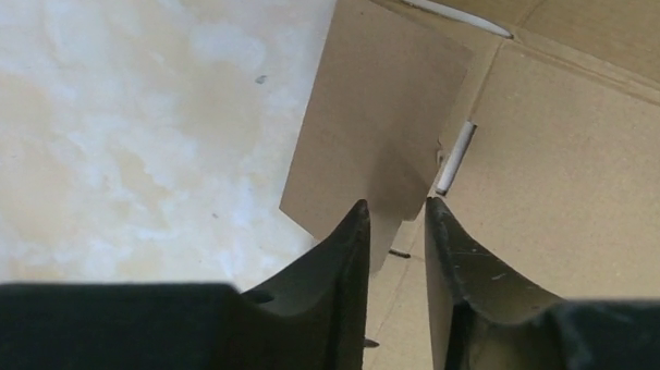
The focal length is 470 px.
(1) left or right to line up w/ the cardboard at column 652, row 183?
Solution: right
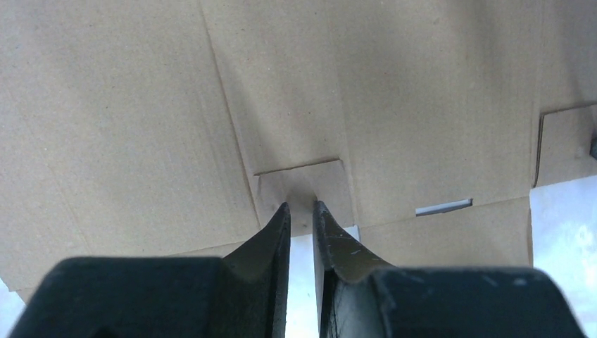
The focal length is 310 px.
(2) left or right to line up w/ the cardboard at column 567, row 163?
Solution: right
